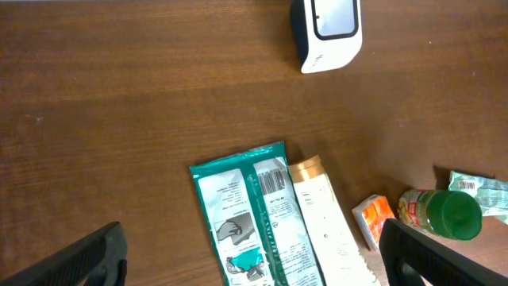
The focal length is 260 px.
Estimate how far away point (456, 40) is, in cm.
51.0
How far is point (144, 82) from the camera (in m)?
0.374
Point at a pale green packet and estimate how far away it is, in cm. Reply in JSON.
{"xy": [487, 190], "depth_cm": 42.4}
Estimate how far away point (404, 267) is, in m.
0.081
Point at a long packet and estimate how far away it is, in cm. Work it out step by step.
Position in the image: (244, 186)
Edges: (212, 238), (300, 213)
Span in the image = √((300 − 212)² + (238 − 213)²) = 91 px
Actual span ≈ 12.8 cm
Depth = focal length × actual span / span in the image = 260 × 12.8 / 91 = 36.6 cm
